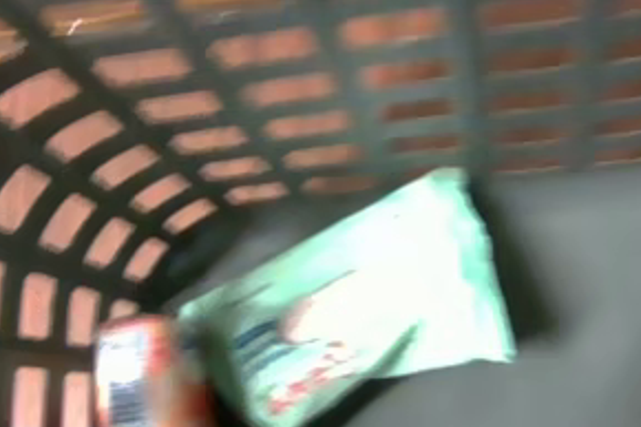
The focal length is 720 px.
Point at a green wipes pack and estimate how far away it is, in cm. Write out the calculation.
Pixel: (376, 304)
Opposite edges: (215, 380), (489, 258)
Size in pixels = sqrt((489 - 215)^2 + (380 - 258)^2) = 300 px
Actual size: about 11.2 cm
Depth = focal length * actual size / size in pixels = 720 * 11.2 / 300 = 26.9 cm
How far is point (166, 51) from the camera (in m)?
0.195
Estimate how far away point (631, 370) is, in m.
0.276
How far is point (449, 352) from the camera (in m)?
0.252
